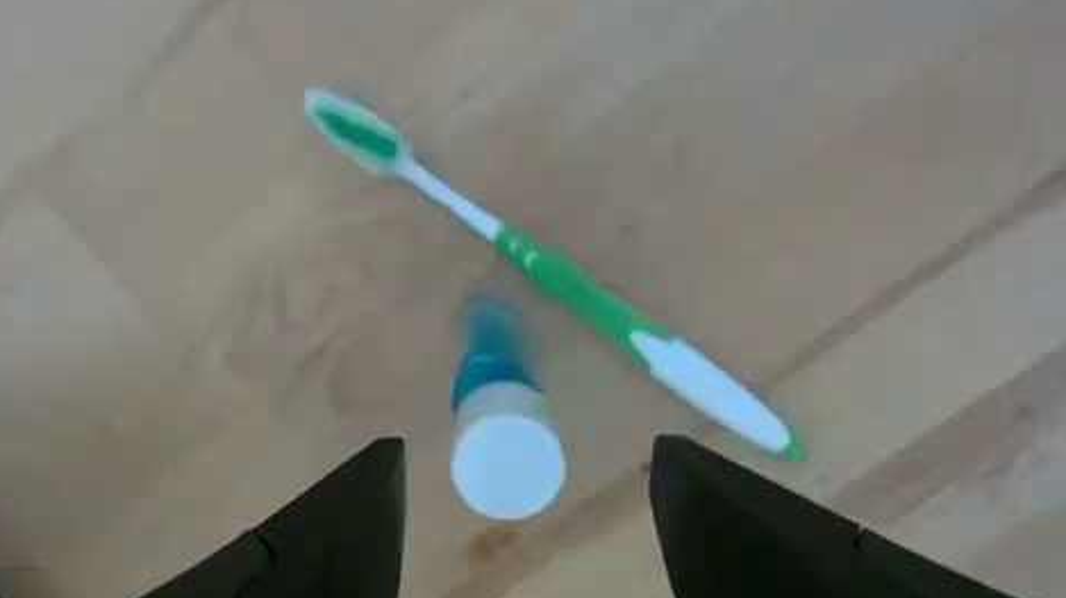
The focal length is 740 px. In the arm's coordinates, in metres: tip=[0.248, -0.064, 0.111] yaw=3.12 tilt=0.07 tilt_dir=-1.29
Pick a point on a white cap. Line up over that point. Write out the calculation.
White cap: pixel (507, 462)
Where the gripper would land: (499, 290)
Offset right in the picture ≈ -0.001 m
Offset up in the picture ≈ -0.015 m
Picture right, in the arm's axes = (cos(yaw), sin(yaw)) = (cos(3.12), sin(3.12)) = (-1.000, 0.022)
Picture up, in the arm's axes = (-sin(yaw), cos(yaw)) = (-0.022, -1.000)
Move = offset right · picture right + offset up · picture up = -0.001 · (-1.000, 0.022) + (-0.015) · (-0.022, -1.000) = (0.001, 0.015) m
Goal = tip + move = (0.248, -0.064) + (0.001, 0.015) = (0.249, -0.049) m
Distance to move = √(0.001² + 0.015²) = 0.015 m
Lined up to begin with (within 0.02 m)? 0.015 < 0.02, so yes
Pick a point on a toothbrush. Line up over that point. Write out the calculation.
Toothbrush: pixel (355, 130)
Where the gripper would land: (499, 290)
Offset right in the picture ≈ -0.039 m
Offset up in the picture ≈ 0.046 m
Picture right, in the arm's axes = (cos(yaw), sin(yaw)) = (cos(3.12), sin(3.12)) = (-1.000, 0.022)
Picture up, in the arm's axes = (-sin(yaw), cos(yaw)) = (-0.022, -1.000)
Move = offset right · picture right + offset up · picture up = -0.039 · (-1.000, 0.022) + 0.046 · (-0.022, -1.000) = (0.038, -0.047) m
Goal = tip + move = (0.248, -0.064) + (0.038, -0.047) = (0.286, -0.111) m
Distance to move = √(0.038² + (-0.047)²) = 0.060 m
Lined up to begin with (within 0.02 m)? 0.060 ≥ 0.02, so no
